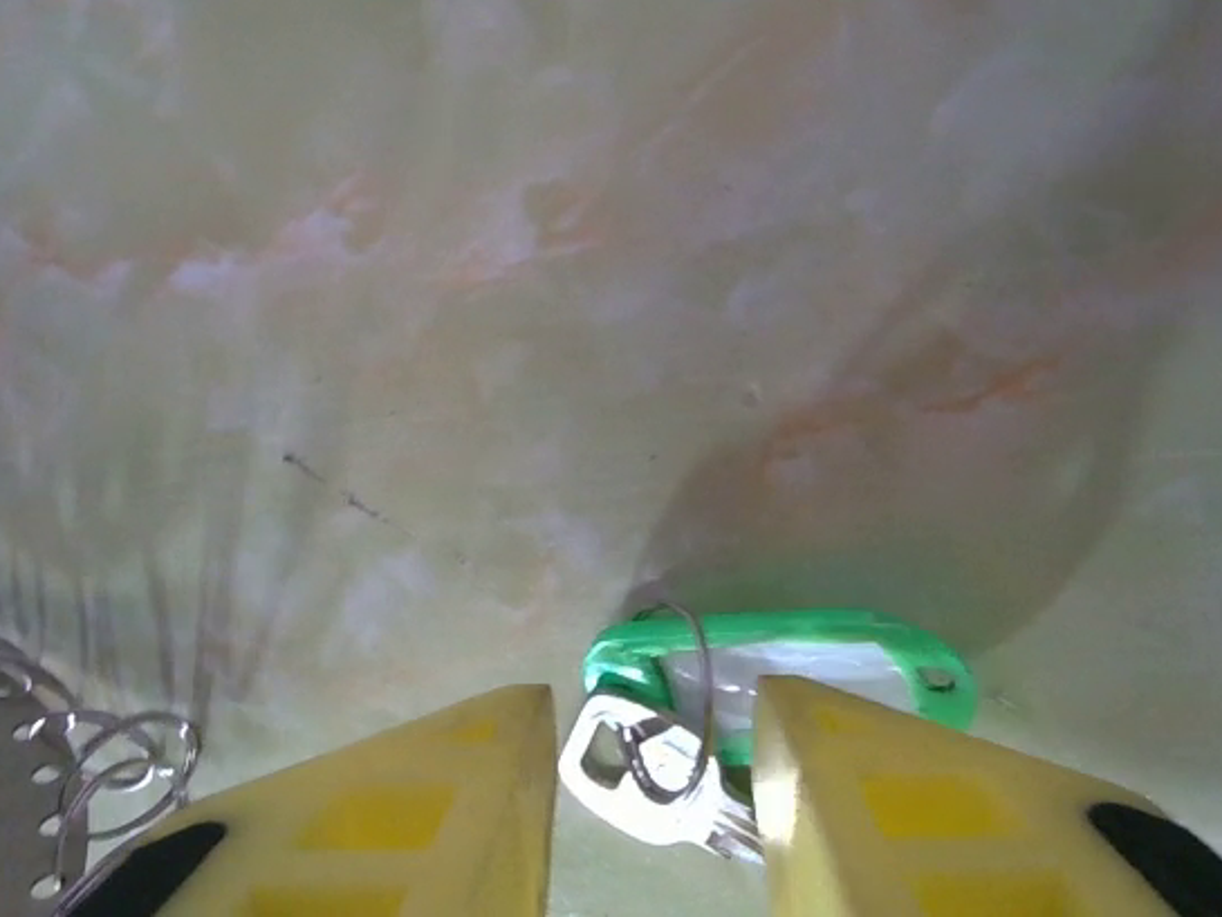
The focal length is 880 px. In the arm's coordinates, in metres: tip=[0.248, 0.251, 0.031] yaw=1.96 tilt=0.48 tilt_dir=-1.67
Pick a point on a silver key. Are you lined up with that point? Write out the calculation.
Silver key: at (615, 727)
Where the gripper would land: (711, 647)
Gap right in the picture ≈ -0.013 m
Gap up in the picture ≈ -0.013 m
Picture right, in the arm's axes = (cos(yaw), sin(yaw)) = (cos(1.96), sin(1.96)) = (-0.379, 0.925)
Picture up, in the arm's axes = (-sin(yaw), cos(yaw)) = (-0.925, -0.379)
Move = gap right × picture right + gap up × picture up = -0.013 × (-0.379, 0.925) + (-0.013) × (-0.925, -0.379) = (0.017, -0.007) m
Goal = tip + move = (0.248, 0.251) + (0.017, -0.007) = (0.265, 0.244) m
Length of the move = √(0.017² + (-0.007)²) = 0.018 m
Lined up (within 0.02 m)? 0.018 < 0.02, so yes
